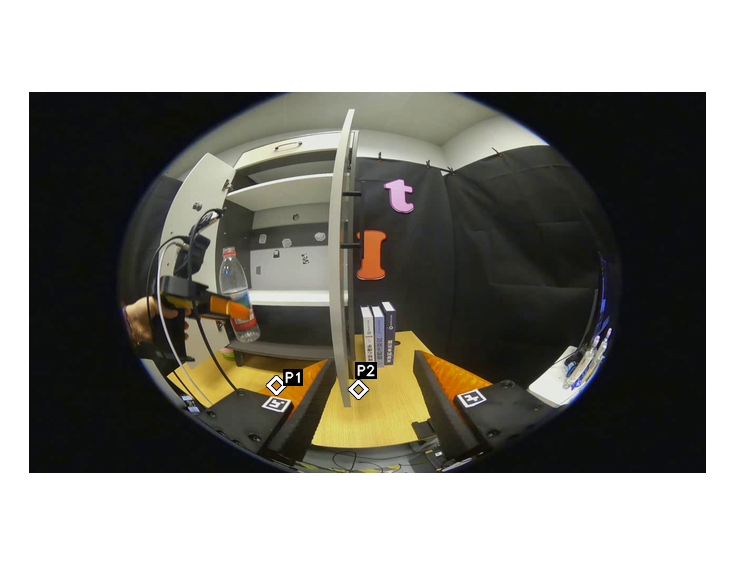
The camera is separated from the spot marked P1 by 85 mm.
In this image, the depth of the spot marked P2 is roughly 492 mm.
